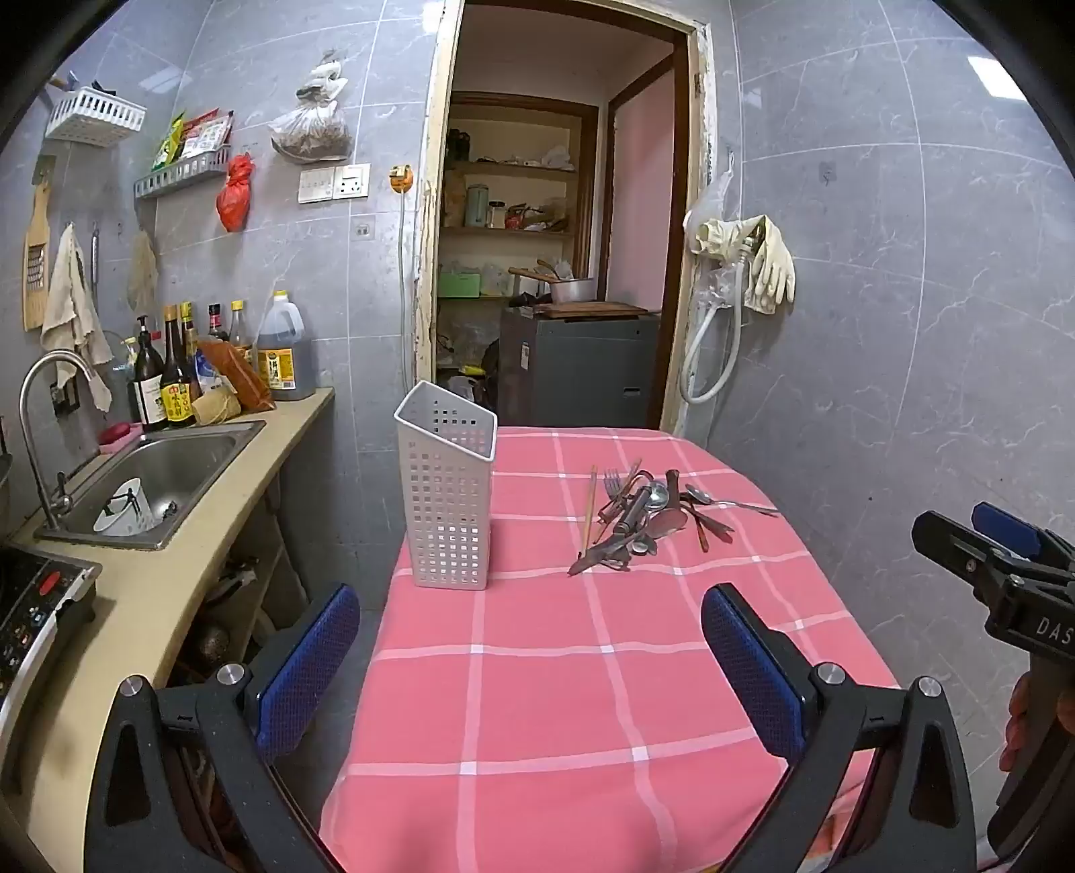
Quick check: width of the white perforated holder at (447, 494)?
73 mm
Need to know how long the white perforated holder at (447, 494) is before moving on.
193 mm
How far apart are the pink checked tablecloth at (572, 672) and the white perforated holder at (447, 494) in real space, point to point?
170 mm
How far back from the lens is the pink checked tablecloth at (572, 672)?
284 mm
